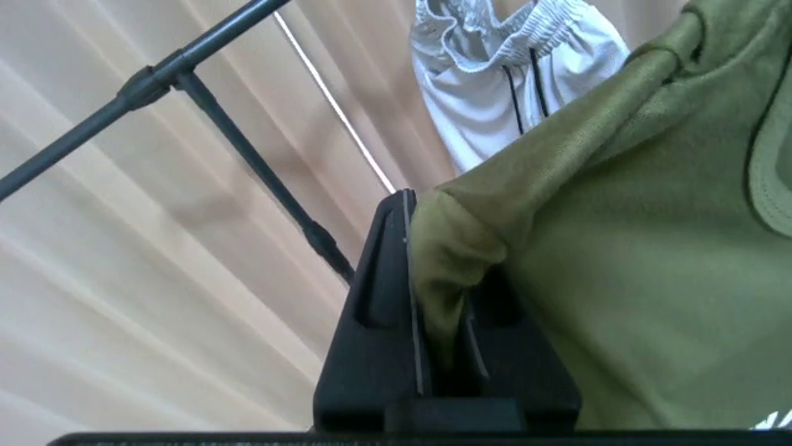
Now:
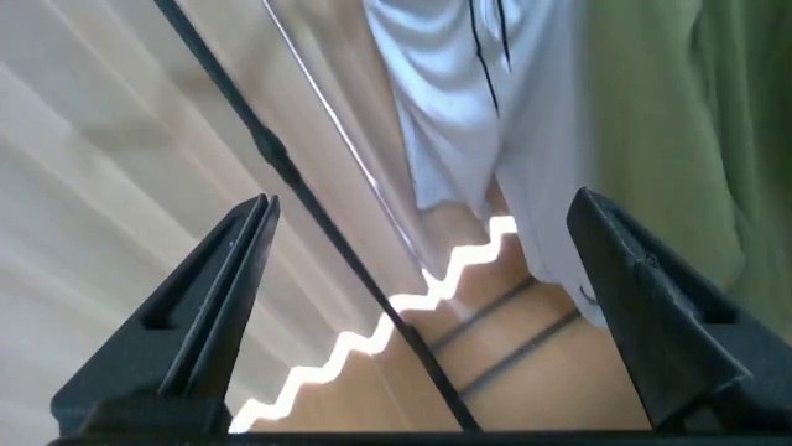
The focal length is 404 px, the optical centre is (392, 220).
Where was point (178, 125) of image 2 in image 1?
[249, 200]
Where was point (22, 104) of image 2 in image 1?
[126, 190]
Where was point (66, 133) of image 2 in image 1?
[157, 211]
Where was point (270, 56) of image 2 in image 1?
[330, 136]
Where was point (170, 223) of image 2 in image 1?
[241, 283]
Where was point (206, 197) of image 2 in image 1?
[272, 260]
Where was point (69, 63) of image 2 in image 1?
[161, 155]
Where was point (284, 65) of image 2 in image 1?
[343, 143]
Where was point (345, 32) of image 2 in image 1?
[402, 109]
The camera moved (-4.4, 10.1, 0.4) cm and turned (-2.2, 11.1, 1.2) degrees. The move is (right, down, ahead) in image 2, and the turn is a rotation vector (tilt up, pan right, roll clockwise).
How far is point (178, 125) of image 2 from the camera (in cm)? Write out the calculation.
Match in image 1: (249, 200)
Lens distortion: small
With the camera's turn undone = (249, 200) rotated by (2.2, -11.1, -1.2) degrees = (152, 186)
Disparity in y = 186 − 125 = 61 px
Pixels from centre = 186 − 220 = -34 px
Depth = (focal length × move down − pixels from centre × move ahead) ÷ disparity = (404 × 10.1 − (-34) × 0.4) ÷ 61 = (4080.4 − (-13.6)) ÷ 61 = 4094 ÷ 61 = 67.1 cm
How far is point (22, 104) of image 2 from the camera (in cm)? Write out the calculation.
Match in image 1: (126, 190)
Lens distortion: small
With the camera's turn undone = (126, 190) rotated by (2.2, -11.1, -1.2) degrees = (-7, 175)
Disparity in y = 175 − 104 = 71 px
Pixels from centre = 175 − 220 = -45 px
Depth = (focal length × move down − pixels from centre × move ahead) ÷ disparity = (404 × 10.1 − (-45) × 0.4) ÷ 71 = (4080.4 − (-18)) ÷ 71 = 4098.4 ÷ 71 = 57.7 cm
